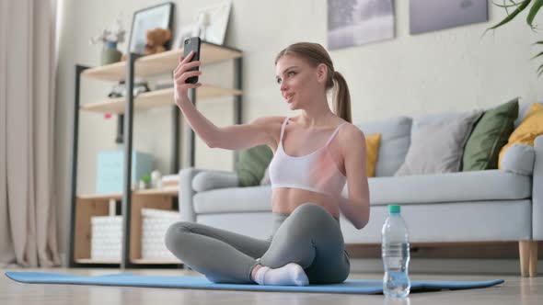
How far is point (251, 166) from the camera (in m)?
4.324
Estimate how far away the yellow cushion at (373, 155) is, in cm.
403.9
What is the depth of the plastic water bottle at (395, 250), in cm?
169.8
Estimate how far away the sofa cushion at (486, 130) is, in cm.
351.4
